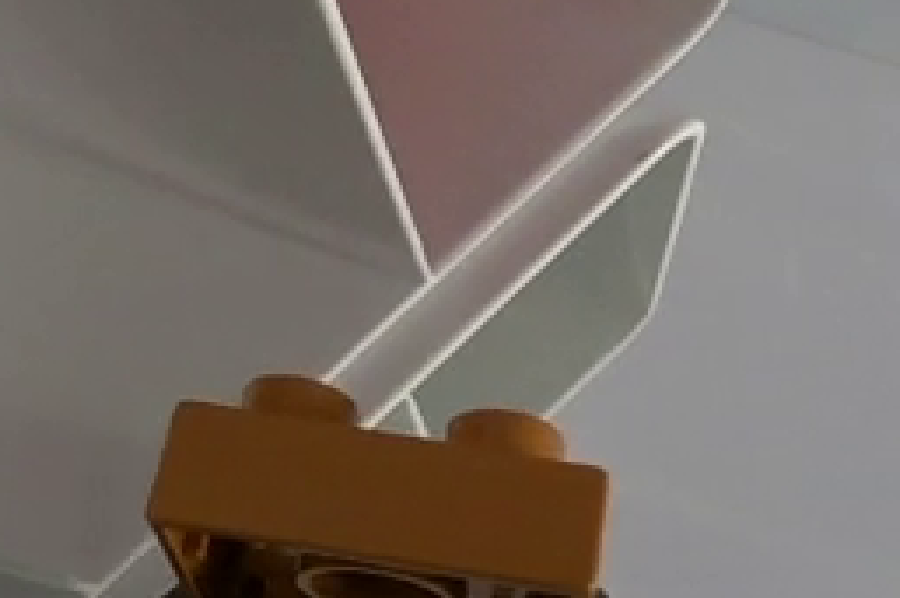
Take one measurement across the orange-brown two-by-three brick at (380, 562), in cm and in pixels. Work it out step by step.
Actual span ≈ 3.0 cm
Edges: (154, 525), (589, 597)
Span in pixels = √((589 - 154)² + (597 - 525)²) = 441 px
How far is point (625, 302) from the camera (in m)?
0.255
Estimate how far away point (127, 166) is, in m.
0.168
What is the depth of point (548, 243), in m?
0.171
